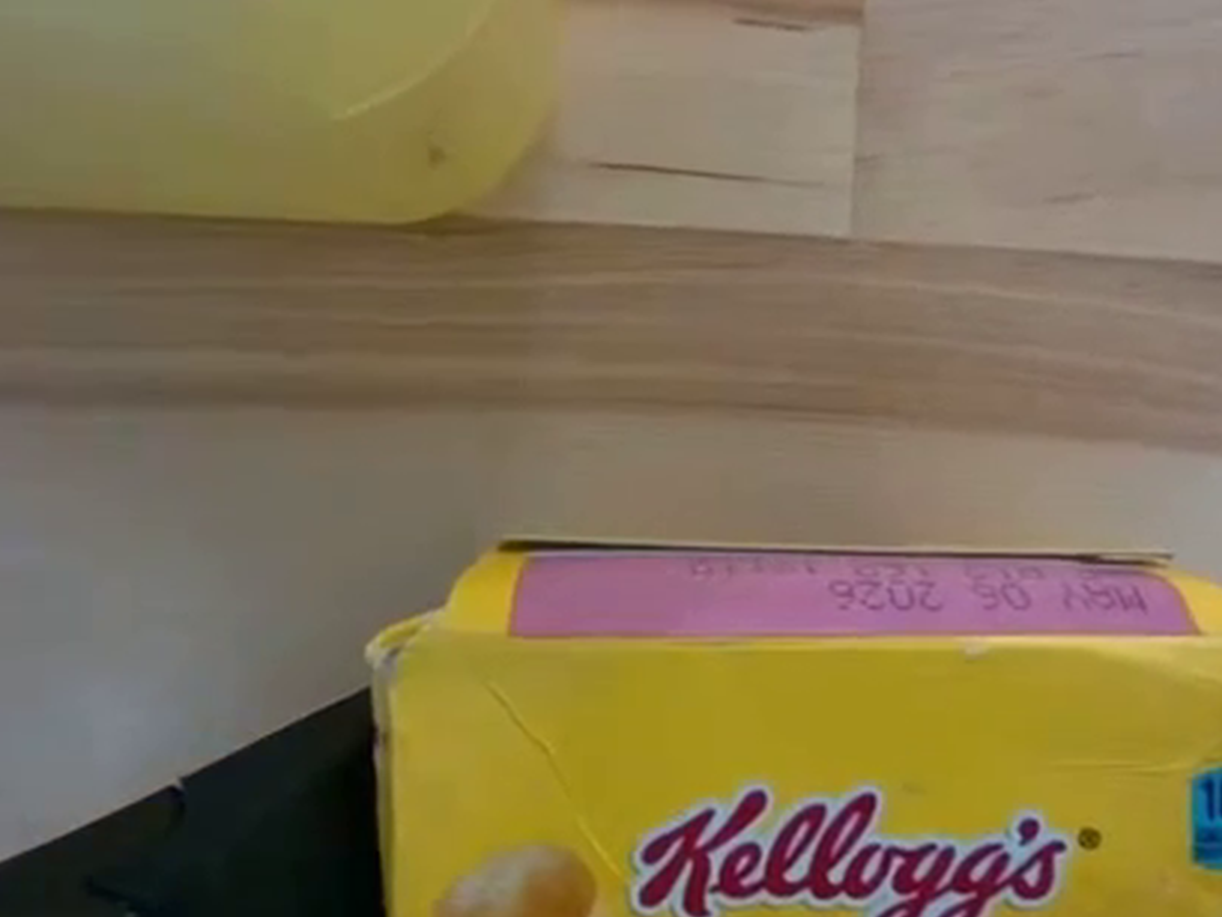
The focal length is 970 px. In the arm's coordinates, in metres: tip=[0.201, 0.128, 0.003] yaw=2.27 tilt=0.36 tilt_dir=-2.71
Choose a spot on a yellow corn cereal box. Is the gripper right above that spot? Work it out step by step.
Yellow corn cereal box: at (835, 813)
Spot straight below the gripper: (812, 706)
Gap right in the picture ≈ -0.005 m, ignoring height (the point only appears right of the landing spot because of the viewpoint)
Gap up in the picture ≈ -0.003 m
Picture right, in the arm's axes = (cos(yaw), sin(yaw)) = (cos(2.27), sin(2.27)) = (-0.644, 0.765)
Picture up, in the arm's axes = (-sin(yaw), cos(yaw)) = (-0.765, -0.644)
Move = gap right × picture right + gap up × picture up = -0.005 × (-0.644, 0.765) + (-0.003) × (-0.765, -0.644) = (0.006, -0.002) m
Goal = tip + move = (0.201, 0.128) + (0.006, -0.002) = (0.207, 0.126) m
Length of the move = √(0.006² + (-0.002)²) = 0.006 m
Lined up (within 0.02 m)? 0.006 < 0.02, so yes
